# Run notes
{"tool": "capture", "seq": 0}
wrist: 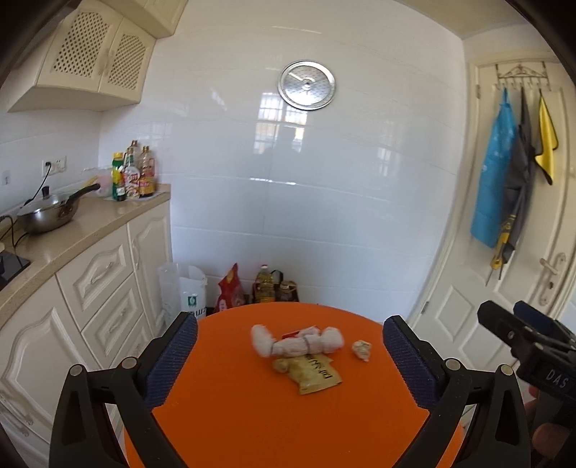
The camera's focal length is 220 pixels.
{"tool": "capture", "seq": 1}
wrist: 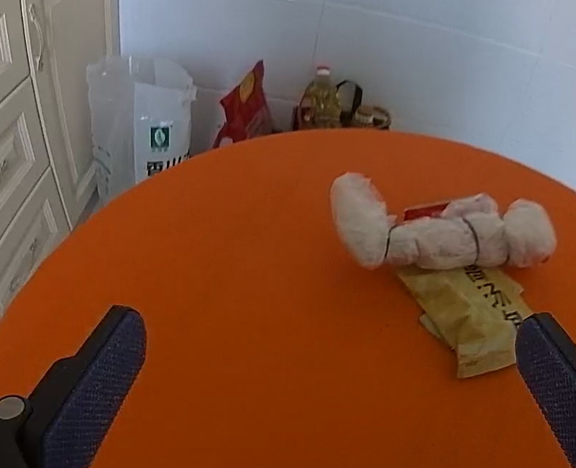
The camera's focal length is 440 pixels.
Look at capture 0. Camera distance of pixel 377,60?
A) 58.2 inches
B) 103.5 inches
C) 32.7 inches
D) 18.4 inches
C
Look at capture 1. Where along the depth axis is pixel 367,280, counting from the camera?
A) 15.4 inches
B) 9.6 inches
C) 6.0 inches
A
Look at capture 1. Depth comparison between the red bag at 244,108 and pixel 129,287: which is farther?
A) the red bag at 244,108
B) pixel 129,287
A
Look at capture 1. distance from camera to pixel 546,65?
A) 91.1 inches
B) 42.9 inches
B
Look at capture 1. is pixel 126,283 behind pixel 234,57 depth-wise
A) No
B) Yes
A
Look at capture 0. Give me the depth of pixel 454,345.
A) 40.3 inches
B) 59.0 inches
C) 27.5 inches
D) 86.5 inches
A
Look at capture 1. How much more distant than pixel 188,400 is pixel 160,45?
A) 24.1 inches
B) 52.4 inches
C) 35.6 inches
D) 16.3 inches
C
